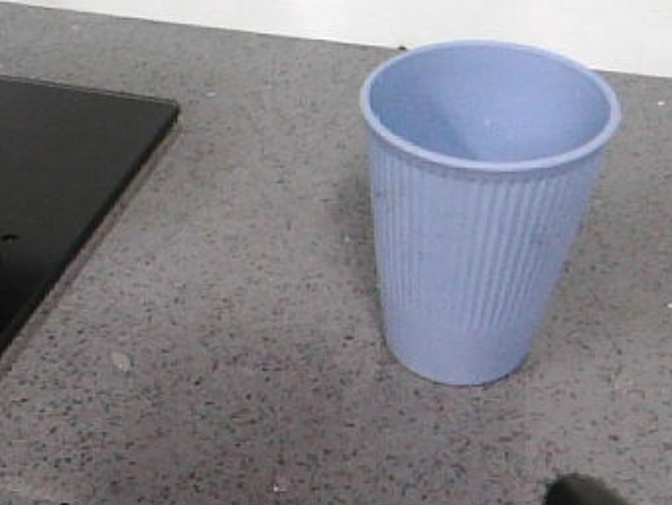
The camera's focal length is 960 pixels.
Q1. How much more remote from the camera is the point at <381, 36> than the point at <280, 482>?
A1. It's 261 mm deeper.

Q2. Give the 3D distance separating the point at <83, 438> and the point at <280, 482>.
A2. It comes to 75 mm.

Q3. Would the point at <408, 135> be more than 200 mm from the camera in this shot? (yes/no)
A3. Yes

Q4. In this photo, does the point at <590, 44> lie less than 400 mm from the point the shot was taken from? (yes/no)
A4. No

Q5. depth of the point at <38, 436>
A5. About 344 mm.

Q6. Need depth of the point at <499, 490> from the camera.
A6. Maybe 330 mm.

